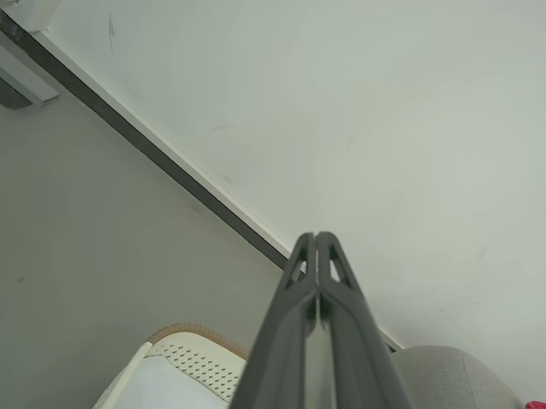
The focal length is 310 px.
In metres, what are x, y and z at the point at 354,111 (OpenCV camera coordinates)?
(0.161, -0.183, 0.601)

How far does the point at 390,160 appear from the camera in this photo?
0.63 m

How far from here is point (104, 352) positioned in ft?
1.57

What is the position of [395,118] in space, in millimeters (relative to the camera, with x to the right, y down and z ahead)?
(240, -170, 589)

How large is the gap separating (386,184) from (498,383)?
47.1 centimetres

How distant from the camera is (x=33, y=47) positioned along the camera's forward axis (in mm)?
665

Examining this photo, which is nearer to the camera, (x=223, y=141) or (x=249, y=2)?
(x=249, y=2)

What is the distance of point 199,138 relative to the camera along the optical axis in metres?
0.71

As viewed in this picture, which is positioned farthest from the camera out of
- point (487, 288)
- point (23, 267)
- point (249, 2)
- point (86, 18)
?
point (487, 288)

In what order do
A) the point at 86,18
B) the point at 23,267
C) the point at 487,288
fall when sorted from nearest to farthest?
the point at 23,267, the point at 86,18, the point at 487,288

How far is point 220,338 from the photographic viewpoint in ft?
1.43

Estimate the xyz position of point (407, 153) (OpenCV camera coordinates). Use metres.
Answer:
(0.280, -0.106, 0.617)

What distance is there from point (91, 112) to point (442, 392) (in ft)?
3.01

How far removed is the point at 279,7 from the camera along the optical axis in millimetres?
544

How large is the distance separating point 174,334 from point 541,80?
0.72 m

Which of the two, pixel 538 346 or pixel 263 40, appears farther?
pixel 538 346

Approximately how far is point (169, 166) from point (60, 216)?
260mm

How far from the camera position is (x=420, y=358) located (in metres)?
0.60

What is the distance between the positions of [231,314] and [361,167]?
0.42 m

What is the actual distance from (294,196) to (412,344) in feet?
2.10

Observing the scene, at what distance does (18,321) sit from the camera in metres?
0.43

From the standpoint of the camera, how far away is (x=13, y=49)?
25.43 inches

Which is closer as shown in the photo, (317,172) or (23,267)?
(23,267)
